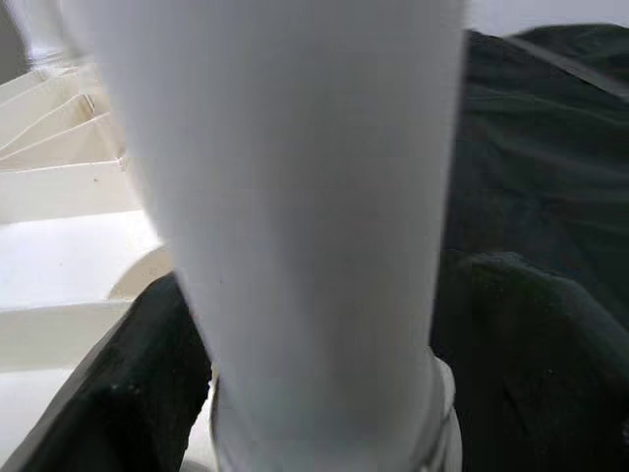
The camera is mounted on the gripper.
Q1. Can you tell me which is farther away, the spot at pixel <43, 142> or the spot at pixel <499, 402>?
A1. The spot at pixel <43, 142>.

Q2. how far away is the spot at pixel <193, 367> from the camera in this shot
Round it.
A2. ~7 cm.

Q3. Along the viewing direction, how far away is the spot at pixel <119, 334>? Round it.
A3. ~7 cm.

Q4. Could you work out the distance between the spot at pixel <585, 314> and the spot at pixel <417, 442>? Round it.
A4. ~3 cm.

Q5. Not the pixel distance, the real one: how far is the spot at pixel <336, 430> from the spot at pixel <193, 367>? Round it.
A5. ~3 cm.

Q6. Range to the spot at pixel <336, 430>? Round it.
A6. ~6 cm.

